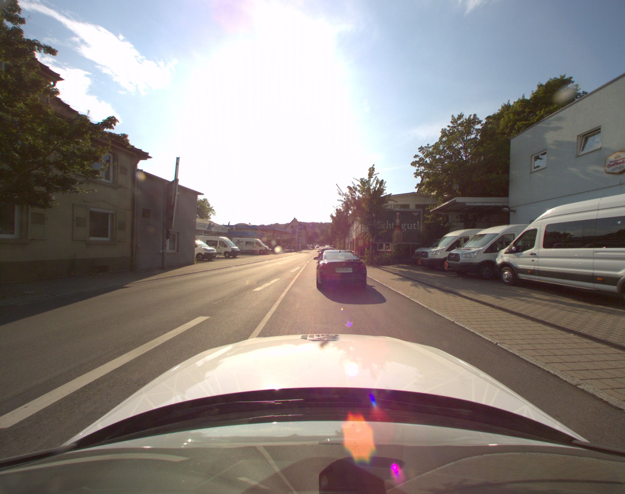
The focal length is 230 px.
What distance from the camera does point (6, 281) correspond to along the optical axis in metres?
8.30

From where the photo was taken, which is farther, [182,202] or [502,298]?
[182,202]

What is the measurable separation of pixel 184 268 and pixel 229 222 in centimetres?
4159

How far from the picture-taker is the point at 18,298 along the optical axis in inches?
263

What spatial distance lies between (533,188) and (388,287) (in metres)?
12.1

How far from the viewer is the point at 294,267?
17.2 m

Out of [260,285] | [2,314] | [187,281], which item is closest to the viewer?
[2,314]

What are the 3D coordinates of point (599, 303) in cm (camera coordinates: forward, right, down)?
(602, 726, 148)

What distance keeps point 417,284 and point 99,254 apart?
14657 millimetres

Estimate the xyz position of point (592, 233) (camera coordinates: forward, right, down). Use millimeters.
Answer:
(5886, 6932, -308)

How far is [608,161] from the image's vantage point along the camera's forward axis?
983 centimetres

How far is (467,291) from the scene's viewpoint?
25.1ft

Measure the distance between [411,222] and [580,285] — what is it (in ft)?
42.6

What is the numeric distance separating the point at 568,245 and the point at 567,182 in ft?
26.5

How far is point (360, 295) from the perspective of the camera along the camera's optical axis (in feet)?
23.8

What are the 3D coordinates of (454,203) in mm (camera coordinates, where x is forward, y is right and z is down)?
(16823, 9920, -2980)

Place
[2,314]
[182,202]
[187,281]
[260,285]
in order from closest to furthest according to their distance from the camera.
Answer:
[2,314] < [260,285] < [187,281] < [182,202]

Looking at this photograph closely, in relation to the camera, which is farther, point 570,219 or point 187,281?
point 187,281

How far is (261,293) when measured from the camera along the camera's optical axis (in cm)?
766

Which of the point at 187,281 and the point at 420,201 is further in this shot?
the point at 420,201

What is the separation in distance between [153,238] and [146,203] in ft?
6.85

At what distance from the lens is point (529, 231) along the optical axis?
790cm

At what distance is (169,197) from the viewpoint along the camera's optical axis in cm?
1401
